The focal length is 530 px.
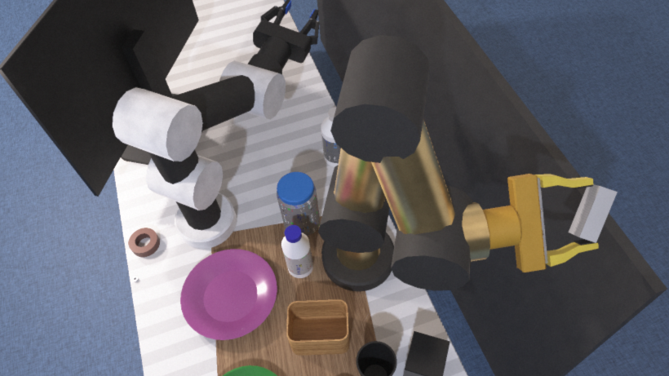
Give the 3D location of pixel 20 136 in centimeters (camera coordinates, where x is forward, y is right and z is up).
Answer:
(220.5, -131.7, 21.5)

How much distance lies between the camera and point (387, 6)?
4.863 feet

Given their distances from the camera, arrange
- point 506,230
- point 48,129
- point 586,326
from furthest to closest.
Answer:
point 586,326 → point 48,129 → point 506,230

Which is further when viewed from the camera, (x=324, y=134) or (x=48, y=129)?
(x=324, y=134)

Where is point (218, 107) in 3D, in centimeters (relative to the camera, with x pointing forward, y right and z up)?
(93.2, -20.6, 14.3)

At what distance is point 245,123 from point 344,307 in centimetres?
55.2

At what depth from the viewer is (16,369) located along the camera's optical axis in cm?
164.8

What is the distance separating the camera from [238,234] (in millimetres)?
1105

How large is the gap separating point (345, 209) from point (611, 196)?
1.274 ft

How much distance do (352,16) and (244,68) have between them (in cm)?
90.2

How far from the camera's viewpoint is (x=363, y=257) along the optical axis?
0.965 m

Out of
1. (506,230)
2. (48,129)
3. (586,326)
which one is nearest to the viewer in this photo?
(506,230)

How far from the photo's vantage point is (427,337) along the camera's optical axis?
882mm

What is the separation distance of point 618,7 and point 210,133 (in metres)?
2.145

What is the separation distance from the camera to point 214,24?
149.5 centimetres

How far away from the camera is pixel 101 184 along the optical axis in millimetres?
1044

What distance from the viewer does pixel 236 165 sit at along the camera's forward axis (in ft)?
3.968

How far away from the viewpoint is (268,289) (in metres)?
1.017

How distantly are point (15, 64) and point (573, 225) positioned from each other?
2.856 ft

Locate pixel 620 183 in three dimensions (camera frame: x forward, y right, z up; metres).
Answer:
(1.933, 1.044, 0.017)

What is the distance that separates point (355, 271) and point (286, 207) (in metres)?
0.179
